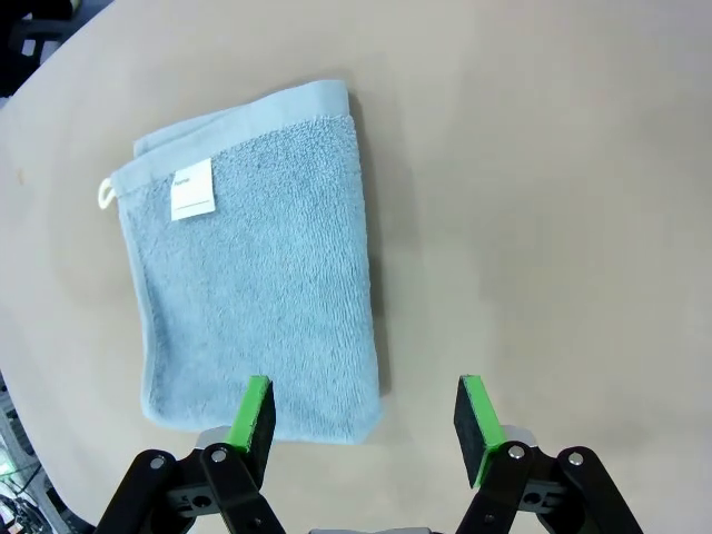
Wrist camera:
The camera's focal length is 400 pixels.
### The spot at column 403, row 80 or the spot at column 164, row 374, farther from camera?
spot at column 164, row 374

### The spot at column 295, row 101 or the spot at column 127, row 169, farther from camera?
spot at column 127, row 169

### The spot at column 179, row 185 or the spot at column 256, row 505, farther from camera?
spot at column 179, row 185

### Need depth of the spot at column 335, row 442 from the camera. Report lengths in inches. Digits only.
8.3

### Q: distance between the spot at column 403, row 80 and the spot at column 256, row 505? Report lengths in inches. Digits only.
7.4

